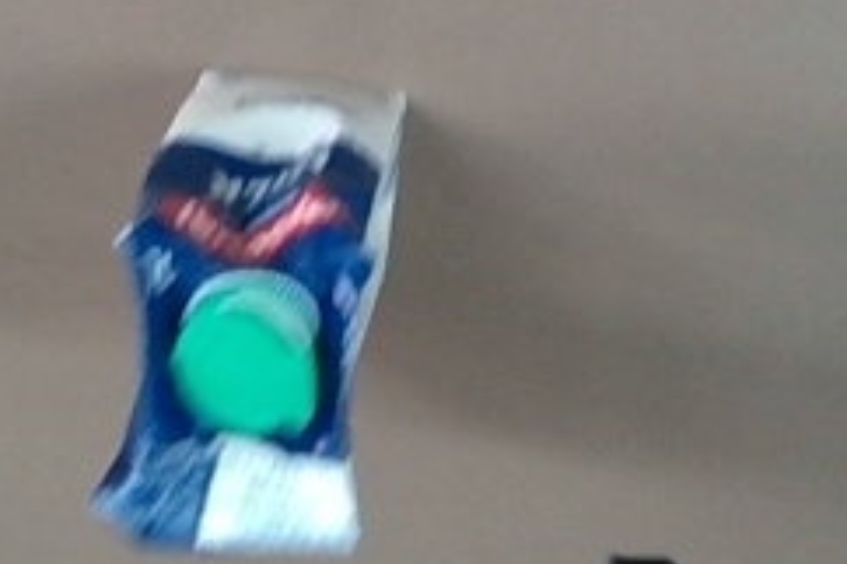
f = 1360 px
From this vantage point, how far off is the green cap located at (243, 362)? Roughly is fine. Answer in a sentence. Along the camera's viewing axis, the green cap located at (243, 362) is 30 cm out.
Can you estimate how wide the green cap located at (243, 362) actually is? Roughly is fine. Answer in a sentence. The green cap located at (243, 362) measures 3 cm across.
